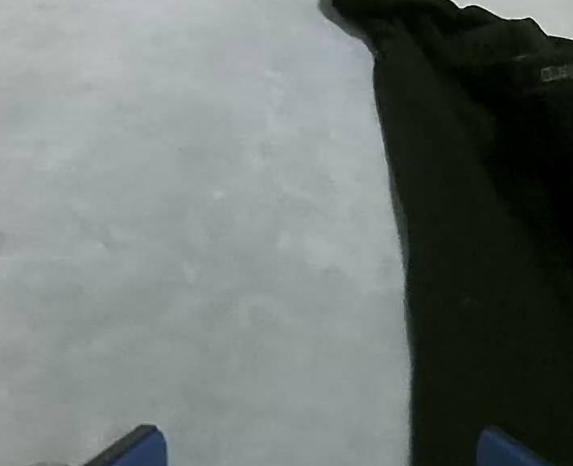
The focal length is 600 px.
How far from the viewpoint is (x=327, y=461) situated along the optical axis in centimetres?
16.7

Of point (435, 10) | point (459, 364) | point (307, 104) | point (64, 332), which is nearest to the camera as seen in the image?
point (64, 332)

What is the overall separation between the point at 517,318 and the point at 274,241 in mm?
98

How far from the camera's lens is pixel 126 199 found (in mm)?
204

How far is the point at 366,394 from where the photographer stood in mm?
185

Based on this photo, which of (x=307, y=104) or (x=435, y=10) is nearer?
(x=307, y=104)

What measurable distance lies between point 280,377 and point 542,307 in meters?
0.116

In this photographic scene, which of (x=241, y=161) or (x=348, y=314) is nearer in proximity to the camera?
(x=348, y=314)

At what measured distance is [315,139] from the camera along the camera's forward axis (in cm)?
25.4

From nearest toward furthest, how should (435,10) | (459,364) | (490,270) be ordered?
(459,364) → (490,270) → (435,10)

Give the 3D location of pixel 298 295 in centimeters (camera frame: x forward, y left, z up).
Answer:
(20.2, -0.4, -2.1)

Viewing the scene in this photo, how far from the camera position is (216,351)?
0.179m

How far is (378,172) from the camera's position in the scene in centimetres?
25.4

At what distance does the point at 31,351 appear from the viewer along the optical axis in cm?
16.0

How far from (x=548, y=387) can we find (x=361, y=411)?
77 millimetres

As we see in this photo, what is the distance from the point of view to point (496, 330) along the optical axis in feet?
0.695

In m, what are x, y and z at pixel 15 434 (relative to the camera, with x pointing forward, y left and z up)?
(0.144, 0.074, -0.052)

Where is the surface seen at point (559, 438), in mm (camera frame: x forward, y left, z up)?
(188, -97, -71)

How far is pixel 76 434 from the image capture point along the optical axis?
15.0 centimetres

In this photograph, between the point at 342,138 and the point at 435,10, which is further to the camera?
the point at 435,10

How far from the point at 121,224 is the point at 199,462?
3.29 inches

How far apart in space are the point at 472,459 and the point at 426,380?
0.101 feet

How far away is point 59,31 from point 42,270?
0.128 m
